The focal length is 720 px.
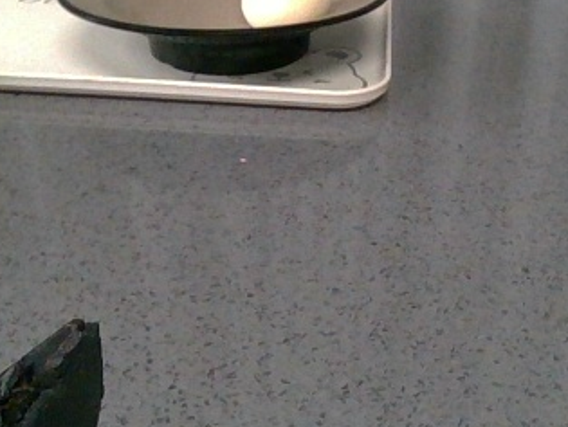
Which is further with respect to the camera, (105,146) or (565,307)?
(105,146)

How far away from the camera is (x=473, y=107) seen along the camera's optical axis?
1.426ft

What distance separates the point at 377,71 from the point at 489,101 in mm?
77

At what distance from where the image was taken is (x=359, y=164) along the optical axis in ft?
1.235

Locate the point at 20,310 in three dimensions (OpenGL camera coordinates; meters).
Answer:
(-0.101, -0.037, -0.281)

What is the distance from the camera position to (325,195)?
350 mm

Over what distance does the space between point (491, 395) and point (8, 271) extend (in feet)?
0.647

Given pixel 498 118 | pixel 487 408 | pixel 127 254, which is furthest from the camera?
pixel 498 118

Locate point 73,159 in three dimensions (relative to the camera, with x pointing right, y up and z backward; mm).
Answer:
(-111, 29, -383)

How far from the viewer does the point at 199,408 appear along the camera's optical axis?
0.238 meters

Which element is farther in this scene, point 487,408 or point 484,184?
point 484,184

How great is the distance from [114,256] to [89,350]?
218 mm

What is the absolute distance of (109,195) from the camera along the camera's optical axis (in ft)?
1.156

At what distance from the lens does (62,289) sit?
0.959ft

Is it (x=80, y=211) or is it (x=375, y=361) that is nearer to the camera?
(x=375, y=361)

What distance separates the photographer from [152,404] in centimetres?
24.0

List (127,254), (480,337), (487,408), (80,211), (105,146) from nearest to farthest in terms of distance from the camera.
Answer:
(487,408), (480,337), (127,254), (80,211), (105,146)

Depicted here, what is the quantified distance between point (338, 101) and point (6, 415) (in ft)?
1.185

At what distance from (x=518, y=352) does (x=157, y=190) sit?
18.8 cm

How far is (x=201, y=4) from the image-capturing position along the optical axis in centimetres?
53.3

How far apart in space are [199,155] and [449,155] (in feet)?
0.441

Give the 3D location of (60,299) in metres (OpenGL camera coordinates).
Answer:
(-0.087, -0.034, -0.287)

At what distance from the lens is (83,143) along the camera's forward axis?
1.306ft
